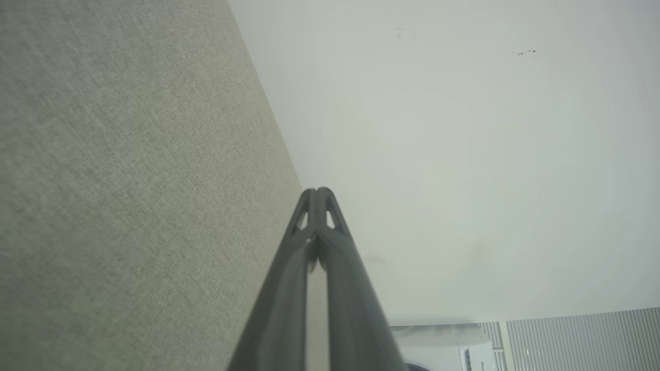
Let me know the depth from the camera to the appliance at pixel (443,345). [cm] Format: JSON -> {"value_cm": 102.3}
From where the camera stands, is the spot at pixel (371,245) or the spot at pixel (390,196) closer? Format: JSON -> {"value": "spot at pixel (390,196)"}
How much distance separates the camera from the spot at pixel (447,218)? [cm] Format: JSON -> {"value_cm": 80.4}
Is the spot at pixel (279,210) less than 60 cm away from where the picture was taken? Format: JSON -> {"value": true}
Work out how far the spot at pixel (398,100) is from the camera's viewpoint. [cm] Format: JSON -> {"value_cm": 59.7}
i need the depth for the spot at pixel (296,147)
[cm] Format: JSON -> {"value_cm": 68.1}
